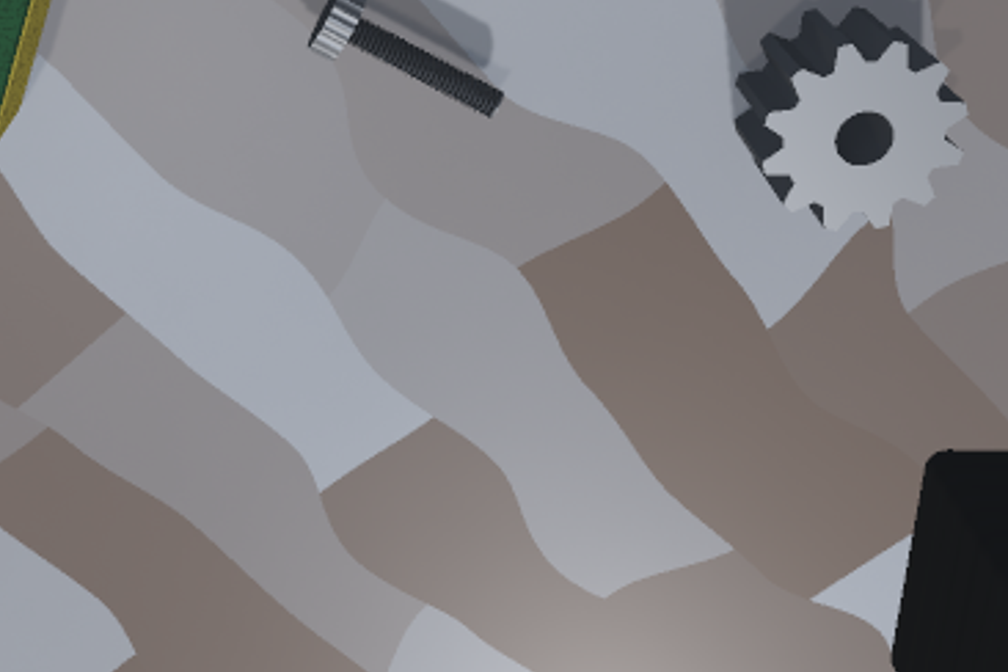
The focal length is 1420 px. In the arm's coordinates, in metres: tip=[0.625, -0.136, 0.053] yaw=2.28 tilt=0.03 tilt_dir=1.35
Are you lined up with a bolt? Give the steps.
Bolt: pixel (395, 50)
Going straight down, the gripper lands at: (374, 47)
Gap right in the image ≈ 0.003 m
Gap up in the image ≈ 0.002 m
Image right, in the arm's axes = (cos(yaw), sin(yaw)) = (cos(2.28), sin(2.28)) = (-0.651, 0.759)
Image up, in the arm's axes = (-sin(yaw), cos(yaw)) = (-0.759, -0.651)
Move = gap right × image right + gap up × image up = 0.003 × (-0.651, 0.759) + 0.002 × (-0.759, -0.651) = (-0.003, 0.001) m
Target = tip + move = (0.625, -0.136) + (-0.003, 0.001) = (0.622, -0.135) m
Length of the move = √((-0.003)² + 0.001²) = 0.003 m
Lined up (within 0.02 m)? 0.003 < 0.02, so yes
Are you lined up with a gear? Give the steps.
Gear: pixel (835, 89)
Going straight down, the gripper lands at: (374, 47)
Gap right in the image ≈ 0.069 m
Gap up in the image ≈ 0.000 m
Image right, in the arm's axes = (cos(yaw), sin(yaw)) = (cos(2.28), sin(2.28)) = (-0.651, 0.759)
Image up, in the arm's axes = (-sin(yaw), cos(yaw)) = (-0.759, -0.651)
Move = gap right × image right + gap up × image up = 0.069 × (-0.651, 0.759) + 0.000 × (-0.759, -0.651) = (-0.045, 0.052) m
Target = tip + move = (0.625, -0.136) + (-0.045, 0.052) = (0.580, -0.084) m
Length of the move = √((-0.045)² + 0.052²) = 0.069 m
Lined up (within 0.02 m)? 0.069 ≥ 0.02, so no
